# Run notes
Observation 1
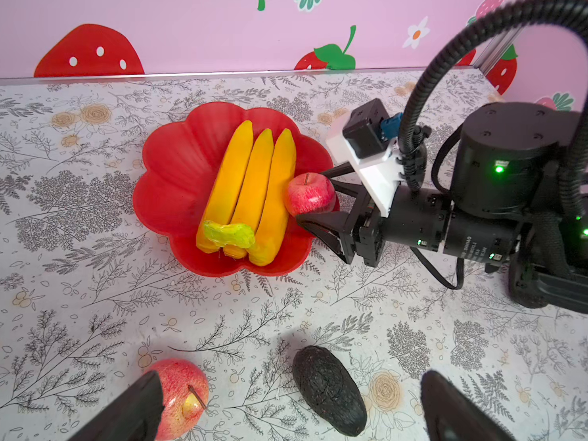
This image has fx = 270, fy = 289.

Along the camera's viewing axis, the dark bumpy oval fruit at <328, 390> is 0.249m out.
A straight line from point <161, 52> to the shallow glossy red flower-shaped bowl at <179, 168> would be 0.241m long.
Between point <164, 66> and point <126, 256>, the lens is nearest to point <126, 256>.
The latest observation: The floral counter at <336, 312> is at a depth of 0.338m.
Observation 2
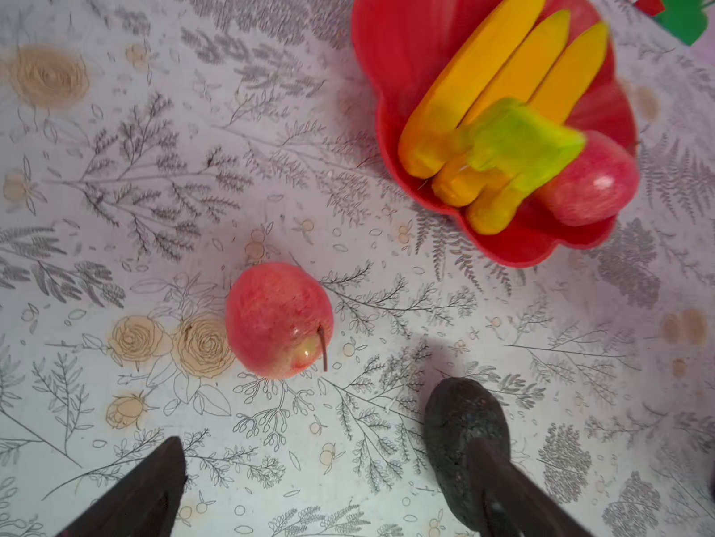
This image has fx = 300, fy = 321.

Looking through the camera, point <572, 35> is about 0.292m away.
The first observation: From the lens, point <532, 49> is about 0.664m away.
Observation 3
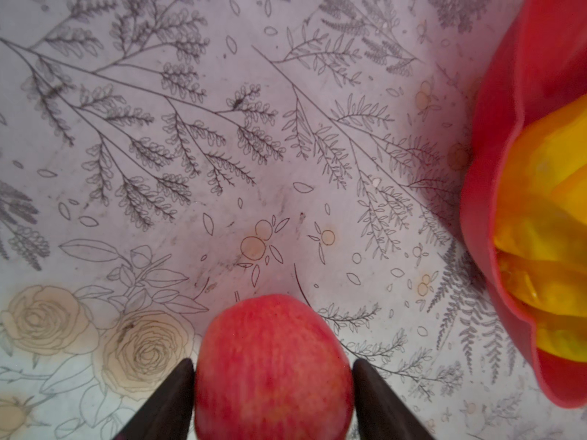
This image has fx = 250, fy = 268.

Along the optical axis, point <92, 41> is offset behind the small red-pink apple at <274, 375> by 0.023m.
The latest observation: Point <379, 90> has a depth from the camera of 0.146m.
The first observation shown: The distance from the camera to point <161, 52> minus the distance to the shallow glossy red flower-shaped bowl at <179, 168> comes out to 0.106m.
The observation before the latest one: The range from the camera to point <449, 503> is 0.201m.
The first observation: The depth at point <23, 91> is 0.396m.
